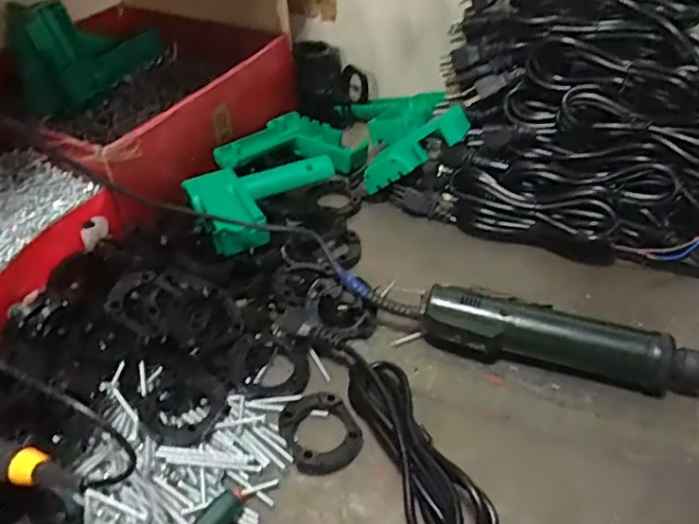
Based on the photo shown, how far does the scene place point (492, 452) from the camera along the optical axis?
40.7cm

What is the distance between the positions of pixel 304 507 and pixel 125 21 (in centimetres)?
65.5

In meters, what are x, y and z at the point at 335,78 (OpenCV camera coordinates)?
(-0.017, -0.229, 0.732)

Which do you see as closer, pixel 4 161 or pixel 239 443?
pixel 239 443

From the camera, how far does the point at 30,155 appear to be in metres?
0.544

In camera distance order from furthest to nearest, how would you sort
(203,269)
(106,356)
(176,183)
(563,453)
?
(176,183) → (203,269) → (106,356) → (563,453)

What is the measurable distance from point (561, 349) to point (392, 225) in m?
0.222

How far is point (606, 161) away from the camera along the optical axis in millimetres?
520

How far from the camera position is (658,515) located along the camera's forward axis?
1.190 feet

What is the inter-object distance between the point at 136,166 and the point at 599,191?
0.416m

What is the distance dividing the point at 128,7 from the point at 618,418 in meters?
0.730

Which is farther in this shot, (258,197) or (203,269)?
(258,197)

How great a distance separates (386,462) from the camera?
1.296ft

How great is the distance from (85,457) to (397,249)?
1.049ft

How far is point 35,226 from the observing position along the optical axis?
0.479m

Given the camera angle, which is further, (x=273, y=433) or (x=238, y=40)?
(x=238, y=40)

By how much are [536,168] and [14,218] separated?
18.03 inches

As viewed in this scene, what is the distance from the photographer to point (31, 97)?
0.675m

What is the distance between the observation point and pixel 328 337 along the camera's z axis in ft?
1.474

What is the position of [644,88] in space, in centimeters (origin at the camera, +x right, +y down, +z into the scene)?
(26.0, -15.3, 50.7)

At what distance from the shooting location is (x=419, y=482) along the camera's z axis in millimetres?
371

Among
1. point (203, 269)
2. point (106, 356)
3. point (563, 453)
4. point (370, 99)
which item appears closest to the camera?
point (563, 453)

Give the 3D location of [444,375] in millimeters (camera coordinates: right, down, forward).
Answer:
(73, 87, 447)
